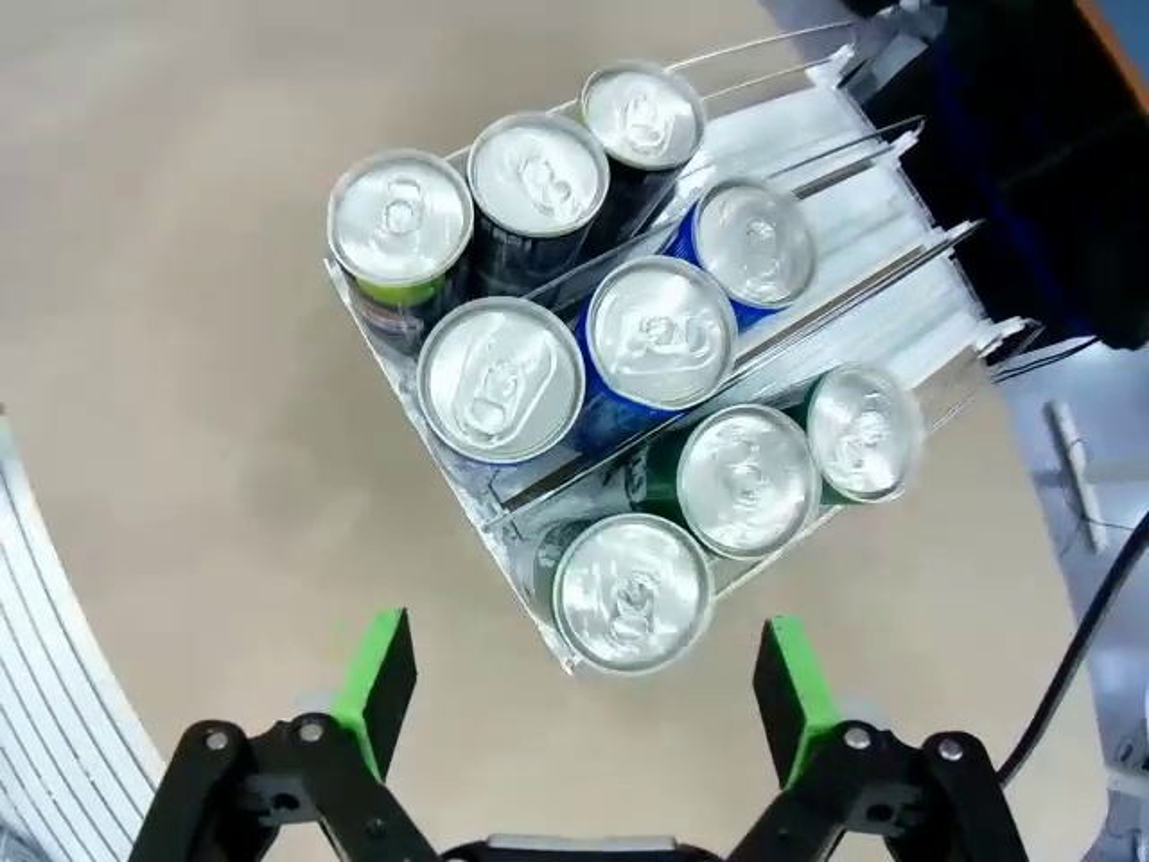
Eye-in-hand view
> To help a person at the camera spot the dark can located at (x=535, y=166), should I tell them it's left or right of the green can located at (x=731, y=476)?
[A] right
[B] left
B
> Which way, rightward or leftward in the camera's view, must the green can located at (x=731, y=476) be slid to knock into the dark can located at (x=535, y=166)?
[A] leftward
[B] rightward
A
